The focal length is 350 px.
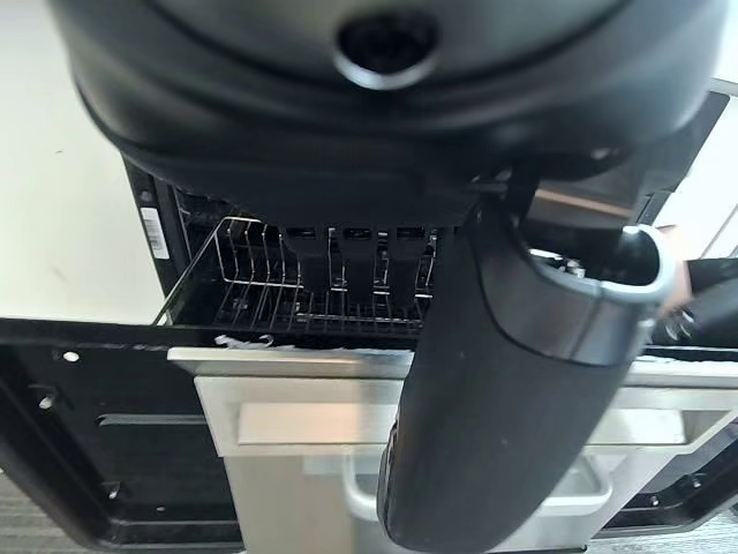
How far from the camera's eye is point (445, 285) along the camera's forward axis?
6.6cm

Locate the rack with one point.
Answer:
(275,284)

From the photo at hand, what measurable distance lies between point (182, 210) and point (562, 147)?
42.7 cm

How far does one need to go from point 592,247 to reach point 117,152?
439mm

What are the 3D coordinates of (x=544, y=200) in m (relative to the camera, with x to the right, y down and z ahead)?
(0.026, -0.015, 0.058)

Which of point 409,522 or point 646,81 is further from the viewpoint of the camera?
point 409,522

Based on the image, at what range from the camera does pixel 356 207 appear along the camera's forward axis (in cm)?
7.2

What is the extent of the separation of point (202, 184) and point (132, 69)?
0.76 inches

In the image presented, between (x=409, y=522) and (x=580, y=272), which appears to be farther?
(x=409, y=522)

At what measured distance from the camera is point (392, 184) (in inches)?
2.48

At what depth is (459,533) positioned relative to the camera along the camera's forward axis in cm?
8.4

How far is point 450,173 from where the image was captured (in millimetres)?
61

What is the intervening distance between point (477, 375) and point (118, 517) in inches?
11.72

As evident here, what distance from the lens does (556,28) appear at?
44mm

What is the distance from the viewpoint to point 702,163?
0.40m

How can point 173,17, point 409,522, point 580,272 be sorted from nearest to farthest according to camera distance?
point 173,17 < point 580,272 < point 409,522

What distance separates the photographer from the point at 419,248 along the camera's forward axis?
0.13 meters

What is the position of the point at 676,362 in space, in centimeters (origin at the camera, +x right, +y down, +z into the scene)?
(14.0, 3.4, 16.7)
